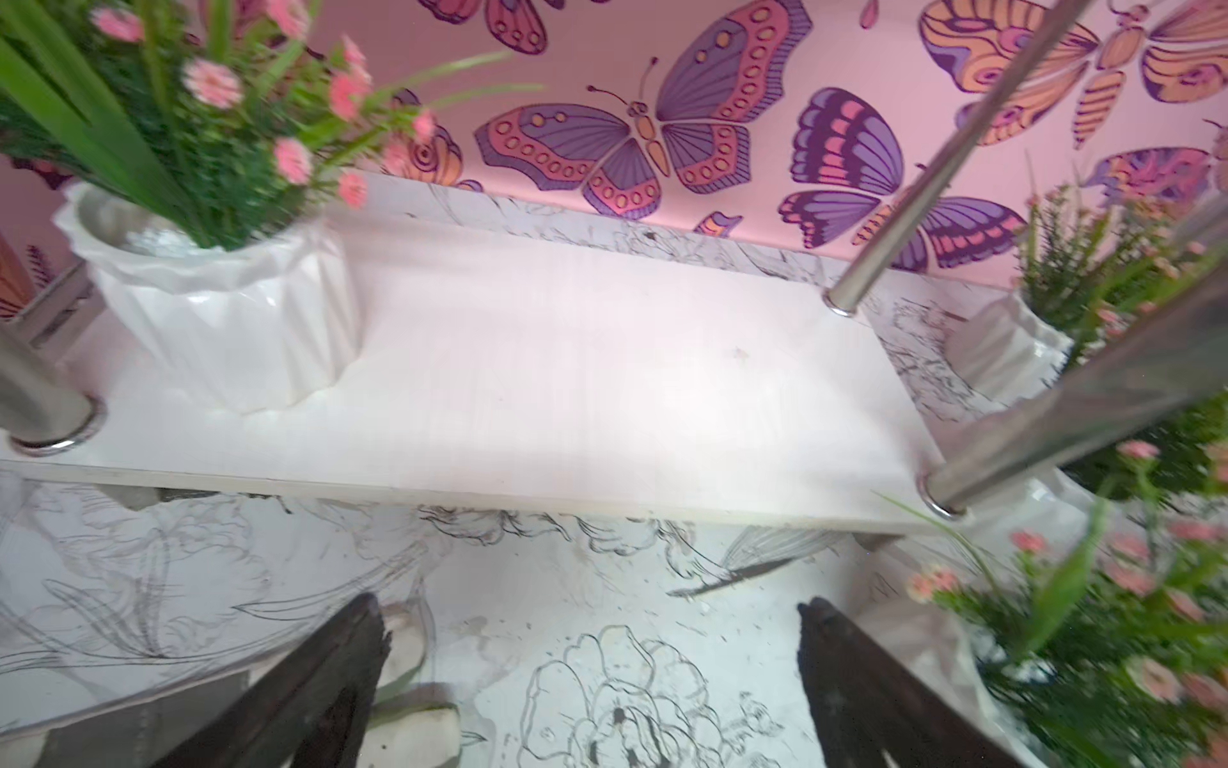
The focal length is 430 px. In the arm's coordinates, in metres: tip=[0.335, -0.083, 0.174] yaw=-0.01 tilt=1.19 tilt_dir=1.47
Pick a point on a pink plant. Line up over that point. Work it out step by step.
Pink plant: pixel (211, 81)
Spot straight below the gripper: (527, 706)
Error right in the picture ≈ -0.107 m
Error up in the picture ≈ 0.098 m
Picture right, in the arm's axes = (cos(yaw), sin(yaw)) = (cos(-0.01), sin(-0.01)) = (1.000, -0.010)
Picture up, in the arm's axes = (-sin(yaw), cos(yaw)) = (0.010, 1.000)
Move = error right · picture right + error up · picture up = -0.107 · (1.000, -0.010) + 0.098 · (0.010, 1.000) = (-0.106, 0.099) m
Target = tip + move = (0.335, -0.083) + (-0.106, 0.099) = (0.229, 0.016) m
Length of the move = √((-0.106)² + 0.099²) = 0.145 m
Lined up already (within 0.02 m)? 0.145 ≥ 0.02, so no
